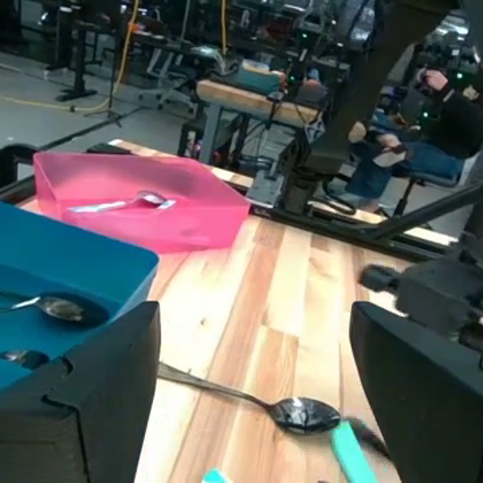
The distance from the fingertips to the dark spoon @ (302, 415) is 27.9 cm.
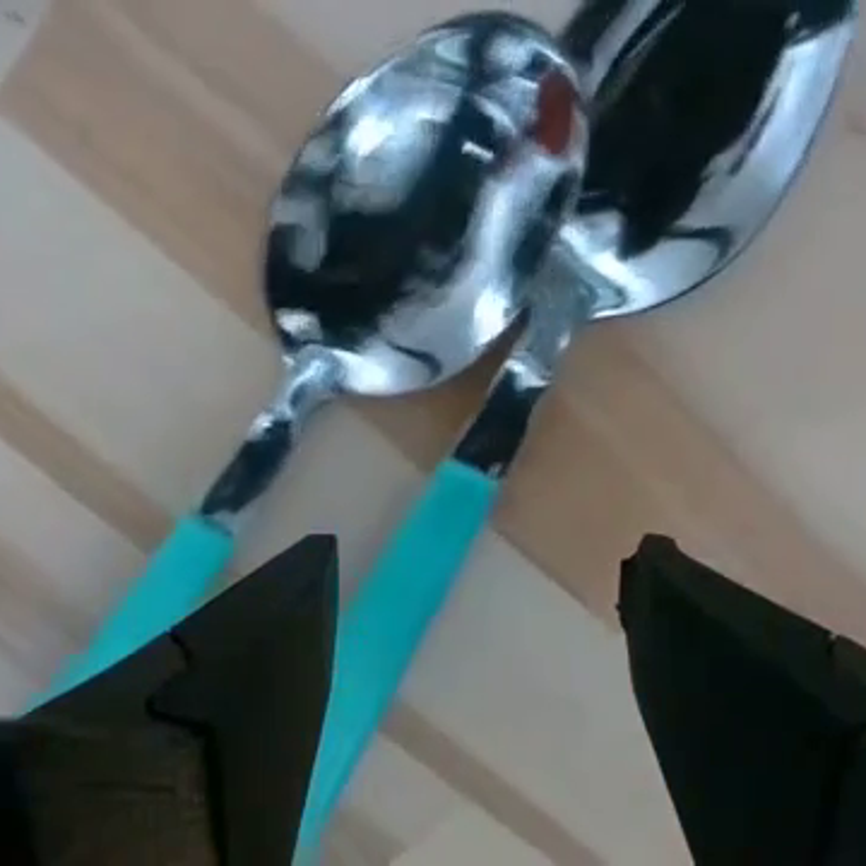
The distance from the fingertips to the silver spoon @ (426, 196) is 5.2 cm.
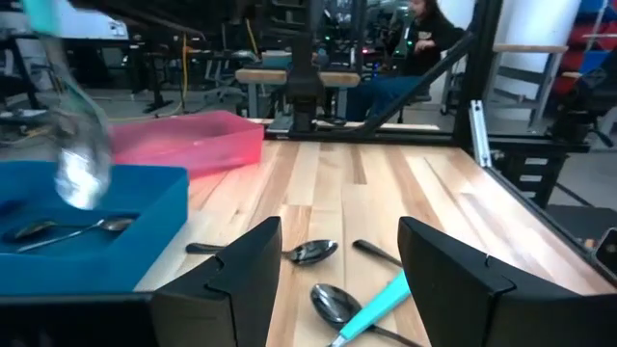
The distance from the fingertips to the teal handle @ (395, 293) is 20.2 cm.
